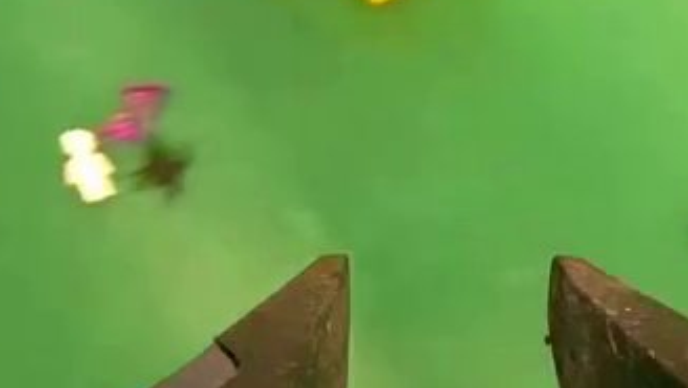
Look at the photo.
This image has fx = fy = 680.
Operator: For this image, determine the depth of point <74, 347>.
Options: 123.7cm | 64.6cm | 236.7cm | 33.8cm
Robot: 33.8cm
Operator: What's the depth to point <563, 28>?
Options: 59.0cm | 18.9cm | 33.4cm
Robot: 33.4cm
Operator: Guess how far point <567, 68> is from the lens.
Options: 8.4cm | 66.1cm | 16.7cm | 33.2cm
Robot: 33.2cm
Operator: Along the viewing direction, how far away is point <613, 19>?
Options: 33.3cm | 52.4cm
Robot: 33.3cm
